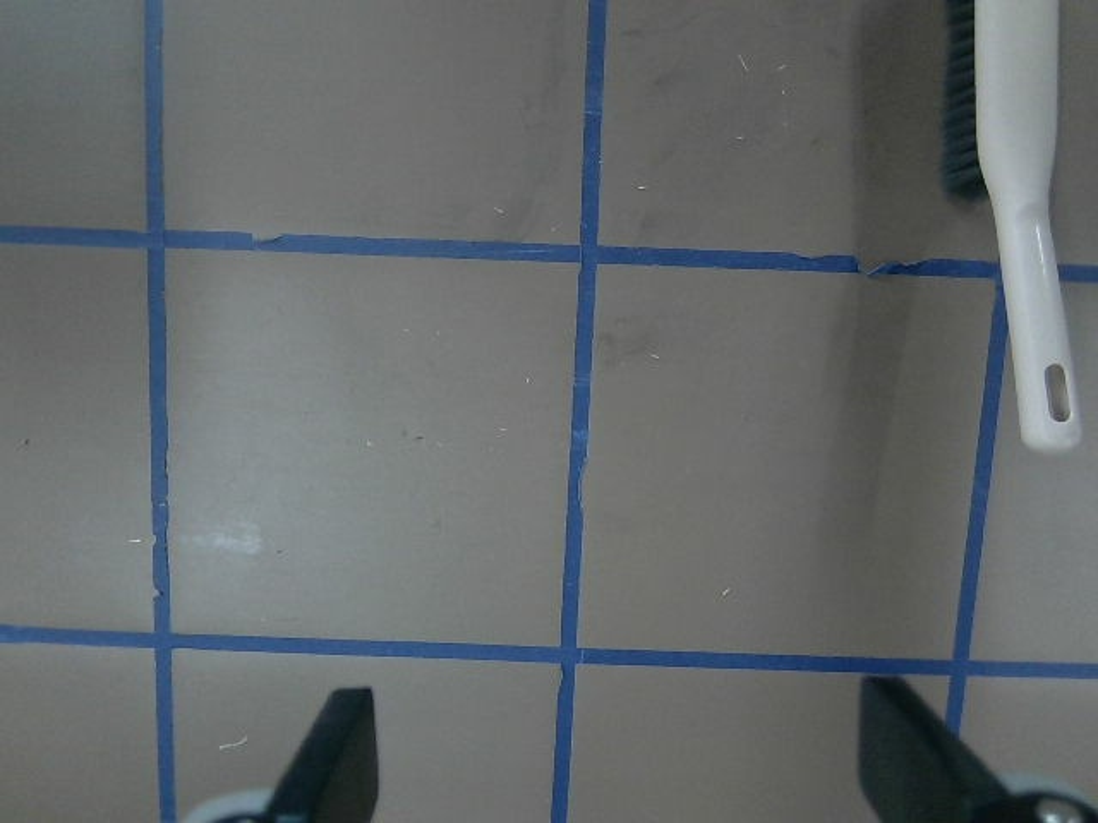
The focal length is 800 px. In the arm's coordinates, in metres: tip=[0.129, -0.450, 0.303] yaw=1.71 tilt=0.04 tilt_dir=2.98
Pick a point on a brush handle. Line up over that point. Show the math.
Brush handle: at (1016, 30)
Spot straight below the gripper: (571, 479)
Gap right in the image ≈ 0.218 m
Gap up in the image ≈ 0.224 m
Image right, in the arm's axes = (cos(yaw), sin(yaw)) = (cos(1.71), sin(1.71)) = (-0.139, 0.990)
Image up, in the arm's axes = (-sin(yaw), cos(yaw)) = (-0.990, -0.139)
Move = gap right × image right + gap up × image up = 0.218 × (-0.139, 0.990) + 0.224 × (-0.990, -0.139) = (-0.252, 0.185) m
New position = tip + move = (0.129, -0.450) + (-0.252, 0.185) = (-0.123, -0.265) m
Distance to move = √((-0.252)² + 0.185²) = 0.313 m
Lined up before moving (within 0.02 m)? 0.313 ≥ 0.02, so no
